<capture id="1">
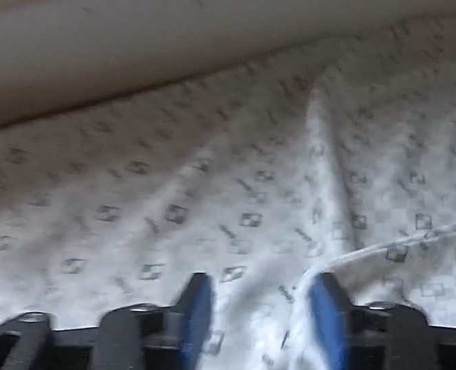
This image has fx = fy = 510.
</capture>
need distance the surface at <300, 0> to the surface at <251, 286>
about 253 millimeters
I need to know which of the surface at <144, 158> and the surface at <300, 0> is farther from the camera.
the surface at <300, 0>
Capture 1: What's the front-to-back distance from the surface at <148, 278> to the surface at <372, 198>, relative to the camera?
about 32 millimeters
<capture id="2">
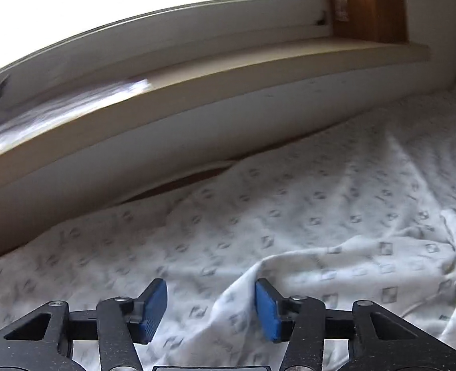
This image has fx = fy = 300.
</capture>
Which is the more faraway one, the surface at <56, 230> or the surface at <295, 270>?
the surface at <56, 230>
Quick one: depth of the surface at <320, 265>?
about 170 millimeters
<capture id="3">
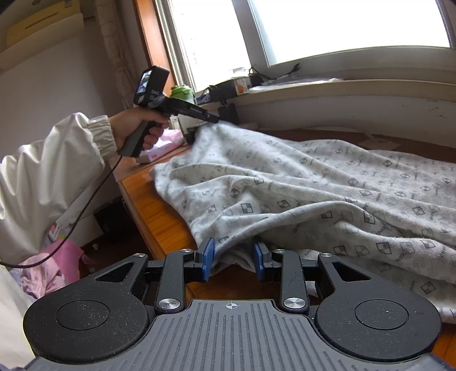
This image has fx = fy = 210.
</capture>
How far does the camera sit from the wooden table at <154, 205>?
about 306 millimeters
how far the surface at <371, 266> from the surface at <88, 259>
about 1535 millimeters
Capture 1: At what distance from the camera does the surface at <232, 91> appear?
about 325 millimeters
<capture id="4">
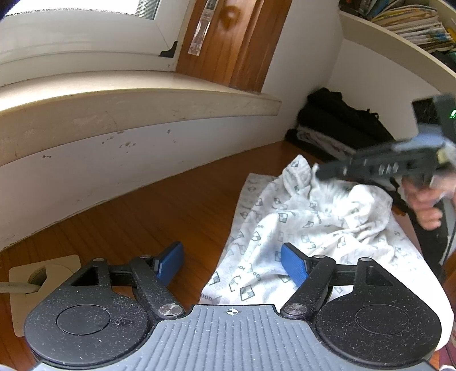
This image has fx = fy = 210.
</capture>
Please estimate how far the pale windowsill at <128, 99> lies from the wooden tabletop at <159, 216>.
about 112 millimeters
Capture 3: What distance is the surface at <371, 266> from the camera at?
about 106 millimeters
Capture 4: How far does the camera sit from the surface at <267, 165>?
about 364 millimeters
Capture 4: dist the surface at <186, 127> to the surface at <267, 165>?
about 177 millimeters
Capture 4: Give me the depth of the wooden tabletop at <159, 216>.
about 190 millimeters
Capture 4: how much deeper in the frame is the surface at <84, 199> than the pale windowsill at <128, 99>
about 46 millimeters
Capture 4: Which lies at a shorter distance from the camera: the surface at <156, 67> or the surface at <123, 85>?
the surface at <123, 85>
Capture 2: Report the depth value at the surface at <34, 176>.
about 247 millimeters
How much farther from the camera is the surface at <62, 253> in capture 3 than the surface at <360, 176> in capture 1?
604 millimeters
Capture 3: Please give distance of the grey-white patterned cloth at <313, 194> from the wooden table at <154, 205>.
about 237 millimeters
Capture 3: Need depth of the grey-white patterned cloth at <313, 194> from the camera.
about 145 millimeters
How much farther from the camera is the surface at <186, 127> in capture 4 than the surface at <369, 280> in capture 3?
168 millimeters
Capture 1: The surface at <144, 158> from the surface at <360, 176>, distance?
about 113 millimeters
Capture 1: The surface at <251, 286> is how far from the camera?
about 202 millimeters
